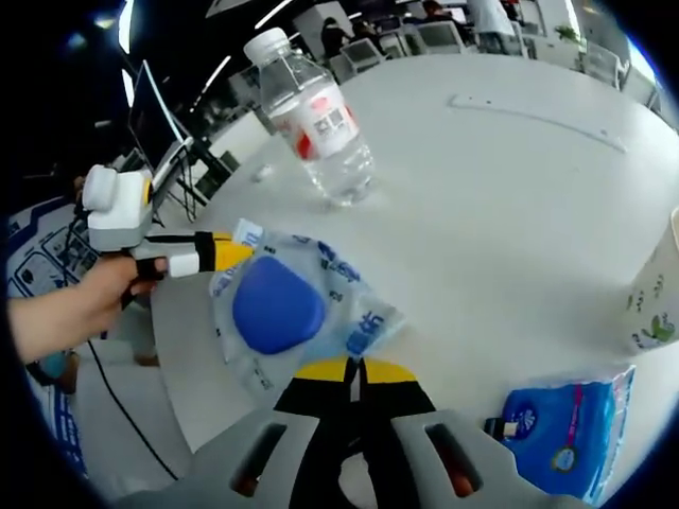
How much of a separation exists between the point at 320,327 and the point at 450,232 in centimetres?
11.4

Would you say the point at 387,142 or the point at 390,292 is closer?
the point at 390,292

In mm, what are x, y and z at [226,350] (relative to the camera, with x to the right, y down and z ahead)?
(-113, 82, 166)

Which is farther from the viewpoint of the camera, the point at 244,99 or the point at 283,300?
the point at 244,99

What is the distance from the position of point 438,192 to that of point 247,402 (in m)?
0.240

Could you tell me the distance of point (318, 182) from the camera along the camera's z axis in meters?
0.195

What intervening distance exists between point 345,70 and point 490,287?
3.419 m

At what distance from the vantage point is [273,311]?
164 mm

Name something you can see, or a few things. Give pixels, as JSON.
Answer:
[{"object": "blue pouch", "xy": [568, 429]}, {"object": "paper cup", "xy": [658, 286]}]

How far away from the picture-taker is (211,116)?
10.665ft

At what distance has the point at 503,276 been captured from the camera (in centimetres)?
12.0

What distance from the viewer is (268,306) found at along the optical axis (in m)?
0.169

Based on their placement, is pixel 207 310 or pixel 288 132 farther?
pixel 207 310

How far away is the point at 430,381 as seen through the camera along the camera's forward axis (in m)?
0.108

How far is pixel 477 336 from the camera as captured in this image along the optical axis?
110 millimetres

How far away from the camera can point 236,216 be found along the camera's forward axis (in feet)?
1.040

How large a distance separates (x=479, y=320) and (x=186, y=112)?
535.1 centimetres

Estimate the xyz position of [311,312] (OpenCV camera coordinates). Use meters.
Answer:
(-0.029, 0.037, 0.151)
